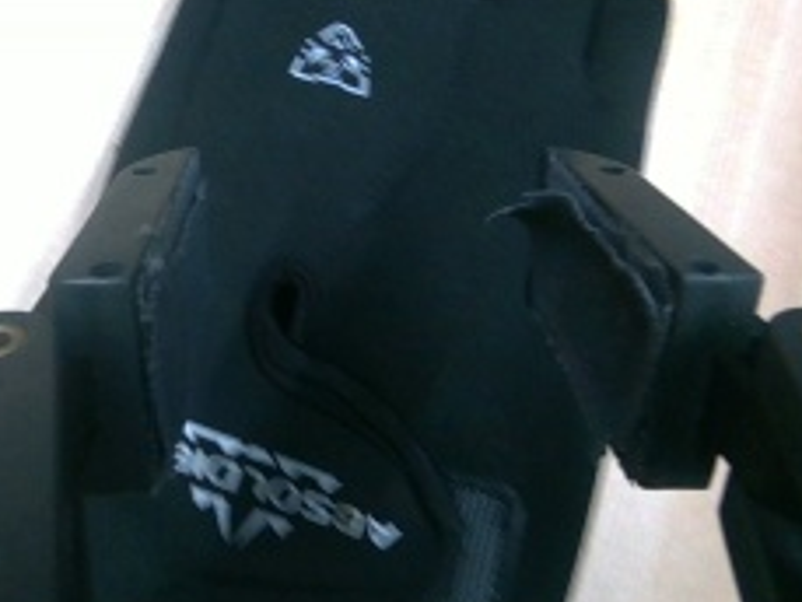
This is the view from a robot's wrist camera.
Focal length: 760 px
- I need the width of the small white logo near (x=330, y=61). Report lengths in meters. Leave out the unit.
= 0.015
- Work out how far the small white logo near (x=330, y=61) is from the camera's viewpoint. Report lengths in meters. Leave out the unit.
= 0.161
